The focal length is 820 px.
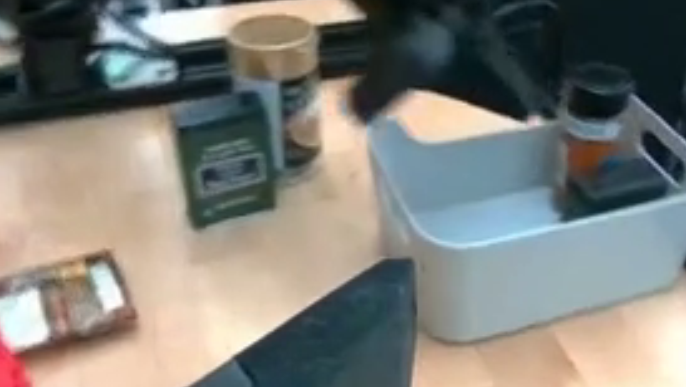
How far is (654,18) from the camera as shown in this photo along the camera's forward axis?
4.966 ft

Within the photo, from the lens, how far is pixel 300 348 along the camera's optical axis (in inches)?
3.10

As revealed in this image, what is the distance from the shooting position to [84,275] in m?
0.524

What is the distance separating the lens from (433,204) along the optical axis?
1.880ft

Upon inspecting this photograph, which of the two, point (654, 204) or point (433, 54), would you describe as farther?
point (654, 204)

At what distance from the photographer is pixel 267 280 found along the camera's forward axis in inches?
20.94

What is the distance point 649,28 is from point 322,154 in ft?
3.676

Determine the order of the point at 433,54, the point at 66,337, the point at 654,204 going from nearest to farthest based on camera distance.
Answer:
the point at 433,54
the point at 654,204
the point at 66,337

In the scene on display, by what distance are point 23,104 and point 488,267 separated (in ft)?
1.373

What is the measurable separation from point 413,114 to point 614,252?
0.264 meters

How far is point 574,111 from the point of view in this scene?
0.517 metres

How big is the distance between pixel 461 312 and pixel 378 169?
0.097 metres

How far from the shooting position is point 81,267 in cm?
53.1

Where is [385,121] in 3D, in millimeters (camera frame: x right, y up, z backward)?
(29, 46, -526)

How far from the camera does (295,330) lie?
8.3 centimetres

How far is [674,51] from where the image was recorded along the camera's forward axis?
5.138 feet

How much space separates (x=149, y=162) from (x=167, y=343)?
0.617 feet

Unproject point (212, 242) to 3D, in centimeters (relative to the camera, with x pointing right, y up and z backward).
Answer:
(-8.2, -3.1, -56.5)

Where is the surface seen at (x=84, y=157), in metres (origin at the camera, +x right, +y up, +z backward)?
(-0.186, 0.028, -0.652)

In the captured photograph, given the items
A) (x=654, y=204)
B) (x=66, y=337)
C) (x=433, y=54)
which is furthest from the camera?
(x=66, y=337)

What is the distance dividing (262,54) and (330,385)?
49.5 centimetres

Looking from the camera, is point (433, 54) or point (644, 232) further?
point (644, 232)
